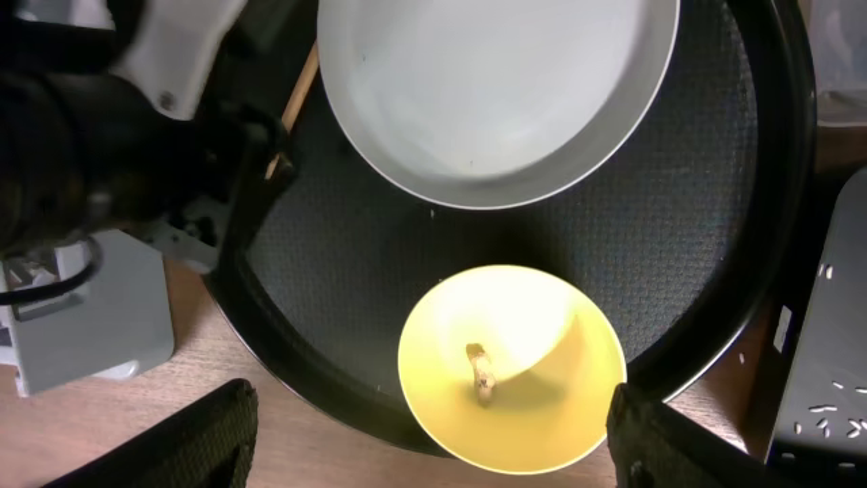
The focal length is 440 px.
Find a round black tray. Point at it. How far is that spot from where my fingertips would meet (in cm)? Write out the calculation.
Where the fingertips would meet: pixel (428, 404), depth ≈ 9.5 cm
Round black tray: pixel (664, 235), depth ≈ 24.6 cm
Ahead = object depth - fingertip depth = 24.6 - 9.5 = 15.1 cm
Right of the fingertips ≈ 13.2 cm
Down from the fingertips ≈ -3.9 cm
Total distance = sqrt(ahead^2 + right^2 + down^2) = sqrt(15.1^2 + 13.2^2 + (-3.9)^2) = 20.4 cm
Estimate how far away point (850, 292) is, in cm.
22.9
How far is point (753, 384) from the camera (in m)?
0.250
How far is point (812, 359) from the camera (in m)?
0.240
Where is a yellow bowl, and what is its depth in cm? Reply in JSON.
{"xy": [510, 309], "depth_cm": 26.9}
